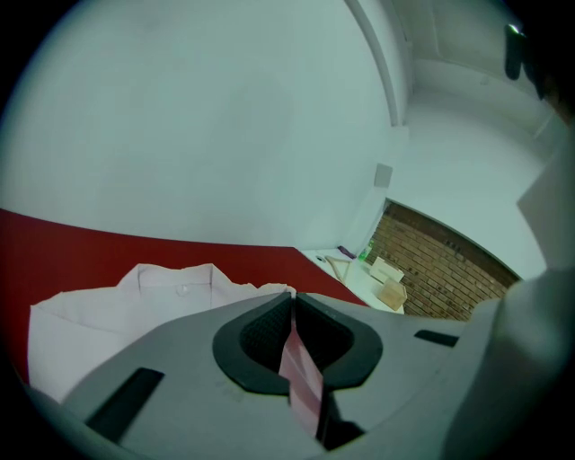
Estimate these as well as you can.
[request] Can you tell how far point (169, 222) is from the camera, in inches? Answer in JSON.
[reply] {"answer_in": 11.3}
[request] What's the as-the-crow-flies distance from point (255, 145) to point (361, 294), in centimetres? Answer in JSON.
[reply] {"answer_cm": 68.4}
